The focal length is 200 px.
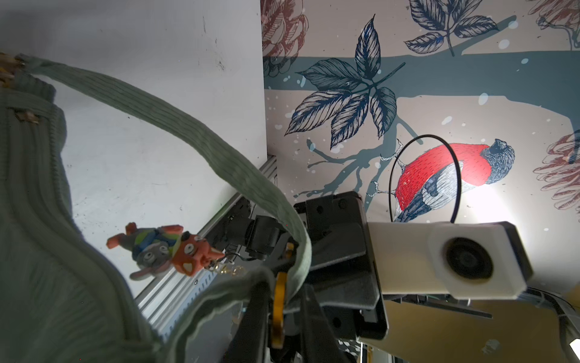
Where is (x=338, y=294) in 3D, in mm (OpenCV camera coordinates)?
(32, 67, 125)

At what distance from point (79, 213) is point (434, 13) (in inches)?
27.82

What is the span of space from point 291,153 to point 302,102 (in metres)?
0.170

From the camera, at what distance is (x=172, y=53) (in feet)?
0.976

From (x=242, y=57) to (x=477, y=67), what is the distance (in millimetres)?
536

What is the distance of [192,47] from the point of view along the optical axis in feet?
1.078

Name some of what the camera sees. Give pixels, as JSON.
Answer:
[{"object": "decoration", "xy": [166, 251]}, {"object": "gold ring", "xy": [280, 301]}]

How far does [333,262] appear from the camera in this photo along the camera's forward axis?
0.434ft

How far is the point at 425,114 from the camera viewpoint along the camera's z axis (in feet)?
1.767

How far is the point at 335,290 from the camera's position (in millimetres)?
125

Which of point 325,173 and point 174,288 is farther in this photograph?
point 325,173

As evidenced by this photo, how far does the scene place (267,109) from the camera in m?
0.689

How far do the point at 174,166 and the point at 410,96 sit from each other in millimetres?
575

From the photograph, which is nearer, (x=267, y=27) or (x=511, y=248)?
(x=511, y=248)

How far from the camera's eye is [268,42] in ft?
1.957

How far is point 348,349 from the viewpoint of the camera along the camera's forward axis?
0.138m

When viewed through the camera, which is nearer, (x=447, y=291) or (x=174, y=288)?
(x=447, y=291)

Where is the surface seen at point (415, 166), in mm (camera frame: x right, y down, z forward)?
(385, -29, 604)
